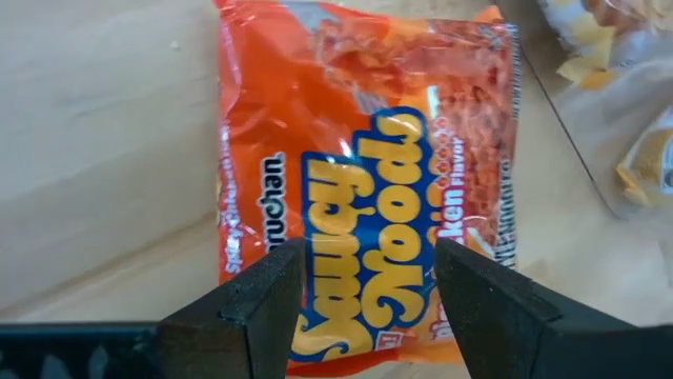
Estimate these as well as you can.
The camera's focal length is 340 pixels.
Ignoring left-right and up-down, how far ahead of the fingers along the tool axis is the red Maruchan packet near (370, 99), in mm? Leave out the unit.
19
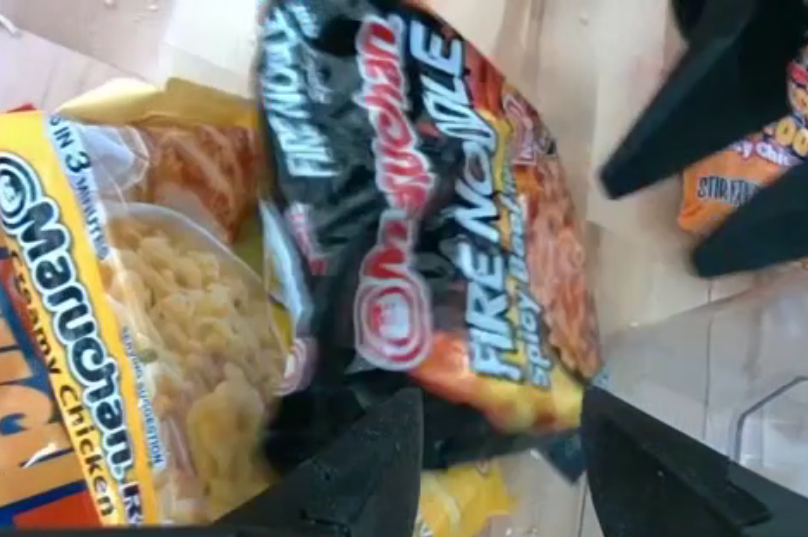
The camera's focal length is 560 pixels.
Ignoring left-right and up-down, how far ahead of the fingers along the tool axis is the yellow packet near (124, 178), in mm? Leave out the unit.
17
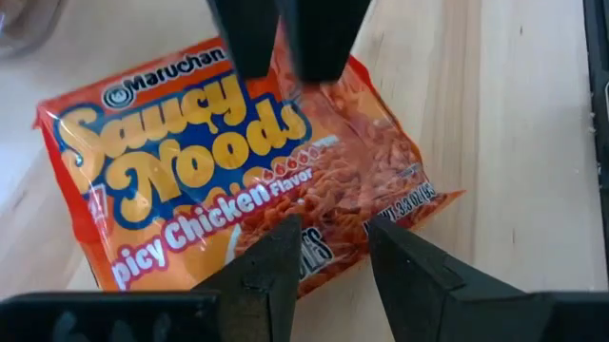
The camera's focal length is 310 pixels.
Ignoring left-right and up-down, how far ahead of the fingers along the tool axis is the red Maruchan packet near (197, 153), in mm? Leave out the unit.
10
